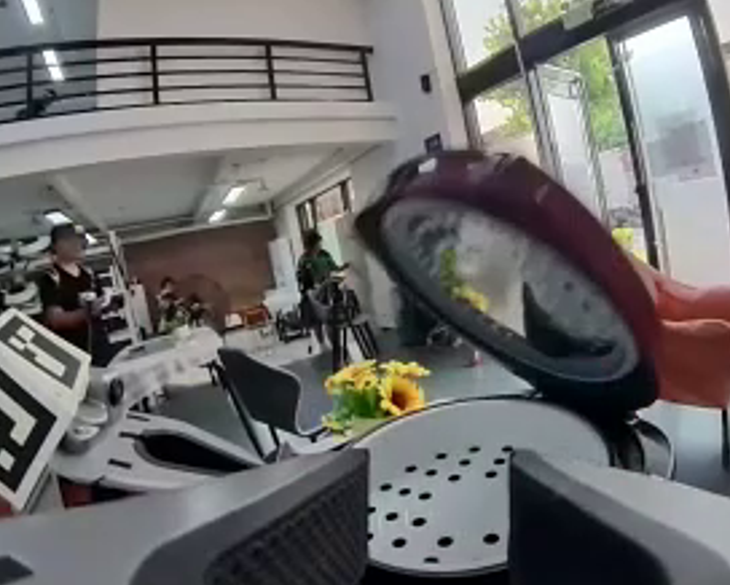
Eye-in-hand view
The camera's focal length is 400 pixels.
Which one is more distant from the lens: the surface at column 173, row 352 or the surface at column 382, row 127? Reply in plain English. Looks like the surface at column 382, row 127.
what depth is the surface at column 728, row 175 at
Reply in plain English. 6.7 feet.
In three-dimensional space, how far apart are the surface at column 382, row 127 and the surface at column 84, row 162? Reply in plain English. 10.9 feet
Judge whether the surface at column 84, row 162 lies more than 7 feet away from the camera. Write 1 for yes and 0 for no. 1
